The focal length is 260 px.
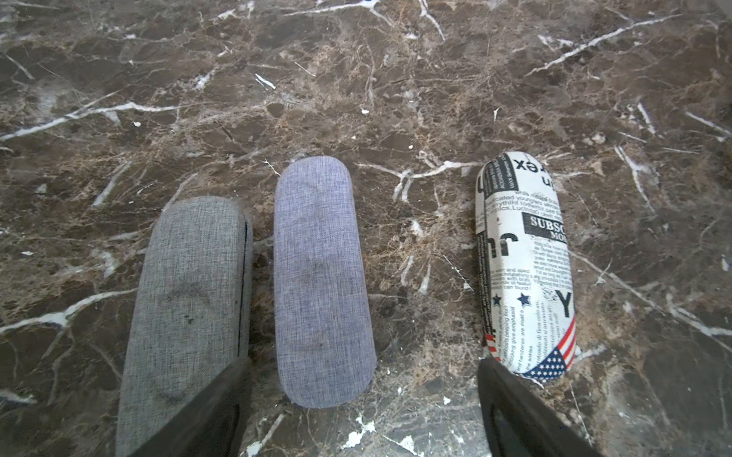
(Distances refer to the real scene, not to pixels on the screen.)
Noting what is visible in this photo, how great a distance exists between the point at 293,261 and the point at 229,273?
40mm

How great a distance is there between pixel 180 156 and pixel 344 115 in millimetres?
150

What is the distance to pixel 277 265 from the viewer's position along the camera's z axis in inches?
6.71

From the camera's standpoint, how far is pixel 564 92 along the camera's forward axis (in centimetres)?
28.3

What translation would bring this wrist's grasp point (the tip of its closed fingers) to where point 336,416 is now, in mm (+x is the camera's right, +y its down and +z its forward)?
(-18, 68, 76)

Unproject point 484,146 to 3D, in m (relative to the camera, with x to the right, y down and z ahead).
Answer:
(0.119, -0.075, 0.252)

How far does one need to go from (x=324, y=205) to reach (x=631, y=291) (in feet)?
0.866

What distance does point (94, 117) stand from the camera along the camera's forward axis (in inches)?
9.01

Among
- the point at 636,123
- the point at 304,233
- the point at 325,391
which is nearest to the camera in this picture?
the point at 325,391

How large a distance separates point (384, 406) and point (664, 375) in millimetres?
218

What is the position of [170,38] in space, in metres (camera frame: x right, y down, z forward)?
(-0.200, -0.184, 0.265)

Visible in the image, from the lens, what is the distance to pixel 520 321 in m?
0.165

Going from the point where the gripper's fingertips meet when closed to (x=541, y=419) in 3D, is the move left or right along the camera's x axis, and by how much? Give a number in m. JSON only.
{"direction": "right", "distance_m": 0.045}

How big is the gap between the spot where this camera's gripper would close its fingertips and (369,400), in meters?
0.101

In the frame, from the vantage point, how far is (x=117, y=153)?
219mm

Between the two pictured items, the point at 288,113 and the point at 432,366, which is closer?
the point at 432,366

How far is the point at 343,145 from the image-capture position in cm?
23.9

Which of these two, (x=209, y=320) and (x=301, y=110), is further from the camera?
(x=301, y=110)

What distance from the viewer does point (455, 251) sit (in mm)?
215

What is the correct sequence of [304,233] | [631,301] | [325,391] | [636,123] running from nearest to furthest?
[325,391] → [304,233] → [631,301] → [636,123]

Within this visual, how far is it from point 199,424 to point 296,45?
1.024 feet

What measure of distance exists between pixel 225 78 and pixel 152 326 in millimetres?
219

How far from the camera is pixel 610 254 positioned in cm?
22.5

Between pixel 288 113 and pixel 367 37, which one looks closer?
pixel 288 113

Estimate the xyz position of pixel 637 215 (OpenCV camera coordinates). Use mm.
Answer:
(257, -11, 240)

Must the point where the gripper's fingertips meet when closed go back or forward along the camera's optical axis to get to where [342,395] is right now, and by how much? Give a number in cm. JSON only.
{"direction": "forward", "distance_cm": 5.4}

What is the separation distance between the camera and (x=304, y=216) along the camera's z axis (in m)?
0.178
